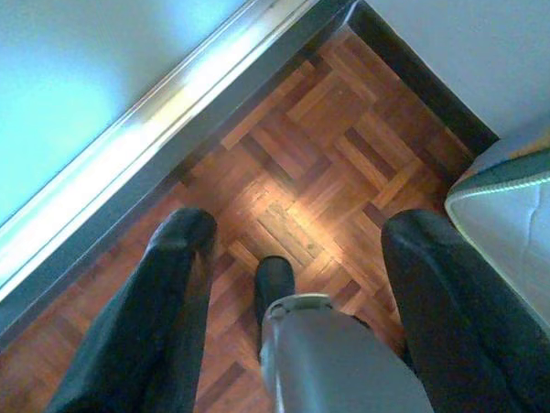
Checking: how far is the surface at (229,323) from my camera right now?
Answer:
Approximately 64.1 centimetres.
Can you tell how far the surface at (5,353) is from the camera?
Answer:
Approximately 60.0 centimetres.
What is the distance between the camera and the surface at (417,120)?
Answer:
Approximately 70.1 centimetres.
Is distance camera to the surface at (437,73) smaller than 40 centimetres?
Answer:
No.
Which sits in front relative to the camera, the surface at (90,234) or the surface at (517,303)?
Answer:
The surface at (517,303).
